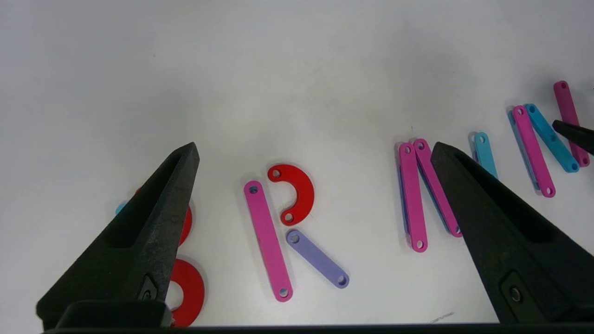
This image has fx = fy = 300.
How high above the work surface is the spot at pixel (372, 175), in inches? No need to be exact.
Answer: 0 inches.
